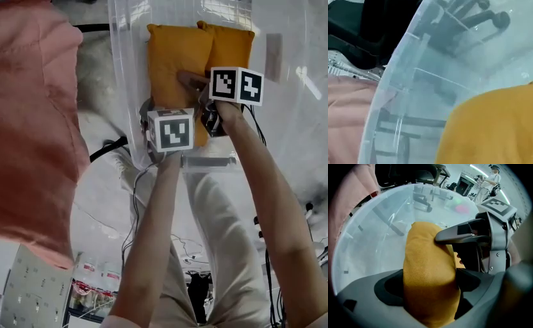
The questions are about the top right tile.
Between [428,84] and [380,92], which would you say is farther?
[428,84]

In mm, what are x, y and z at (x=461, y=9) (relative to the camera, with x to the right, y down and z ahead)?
(60, -176, 283)

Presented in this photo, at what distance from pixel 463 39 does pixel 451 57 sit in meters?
0.067

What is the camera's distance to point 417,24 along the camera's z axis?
0.326 metres

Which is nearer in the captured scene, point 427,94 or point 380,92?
point 380,92

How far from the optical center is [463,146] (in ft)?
0.261

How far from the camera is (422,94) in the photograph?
0.291 m

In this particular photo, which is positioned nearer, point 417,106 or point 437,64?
point 417,106

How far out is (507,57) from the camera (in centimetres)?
33.0

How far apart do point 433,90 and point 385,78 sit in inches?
4.28

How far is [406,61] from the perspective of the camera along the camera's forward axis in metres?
0.307

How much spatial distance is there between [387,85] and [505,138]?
0.239m

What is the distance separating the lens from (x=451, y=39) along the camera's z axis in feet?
1.120

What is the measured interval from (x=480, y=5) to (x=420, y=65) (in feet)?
0.657

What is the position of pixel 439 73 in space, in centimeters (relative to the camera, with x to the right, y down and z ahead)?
(2.4, -2.3, 33.6)

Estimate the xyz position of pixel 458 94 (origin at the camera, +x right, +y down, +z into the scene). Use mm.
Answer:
(75, 34, 337)

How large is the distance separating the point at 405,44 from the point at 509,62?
293 millimetres

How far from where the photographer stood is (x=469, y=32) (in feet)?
1.046

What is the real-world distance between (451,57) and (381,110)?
0.786 feet

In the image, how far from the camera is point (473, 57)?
1.211 ft

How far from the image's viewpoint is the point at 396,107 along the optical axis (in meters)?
0.250
